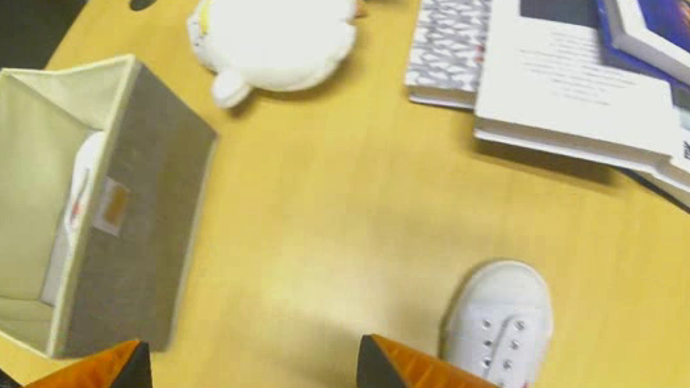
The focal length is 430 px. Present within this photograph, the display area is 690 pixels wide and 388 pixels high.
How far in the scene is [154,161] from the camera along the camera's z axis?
328 mm

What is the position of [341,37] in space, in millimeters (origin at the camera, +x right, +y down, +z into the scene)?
(2, -162, 369)

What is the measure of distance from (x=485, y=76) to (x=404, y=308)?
231 millimetres

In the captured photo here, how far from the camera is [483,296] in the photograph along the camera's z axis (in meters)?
0.31

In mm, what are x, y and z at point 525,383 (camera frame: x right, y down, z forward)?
(142, 158, 273)

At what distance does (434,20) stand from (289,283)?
0.33 meters

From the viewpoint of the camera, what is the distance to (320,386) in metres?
0.35

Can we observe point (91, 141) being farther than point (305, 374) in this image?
Yes

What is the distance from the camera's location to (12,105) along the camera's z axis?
33.6cm

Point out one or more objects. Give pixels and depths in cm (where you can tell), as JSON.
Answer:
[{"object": "round wooden table", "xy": [320, 215], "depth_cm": 40.5}, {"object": "white lace-up shoe", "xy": [502, 316]}, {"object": "white plush toy", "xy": [275, 28], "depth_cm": 35.8}, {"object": "patterned notebook", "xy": [450, 40], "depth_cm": 38.6}, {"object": "open fabric storage box", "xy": [137, 215], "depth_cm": 30.9}]

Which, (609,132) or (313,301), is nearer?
(609,132)

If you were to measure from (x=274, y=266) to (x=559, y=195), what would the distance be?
0.28 m

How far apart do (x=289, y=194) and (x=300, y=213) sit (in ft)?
0.08

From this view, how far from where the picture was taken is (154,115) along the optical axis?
320 millimetres

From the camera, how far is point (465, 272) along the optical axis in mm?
368

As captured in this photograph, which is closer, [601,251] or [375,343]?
[375,343]

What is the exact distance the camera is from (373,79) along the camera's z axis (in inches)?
17.15

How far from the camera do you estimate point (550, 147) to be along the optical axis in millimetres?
313
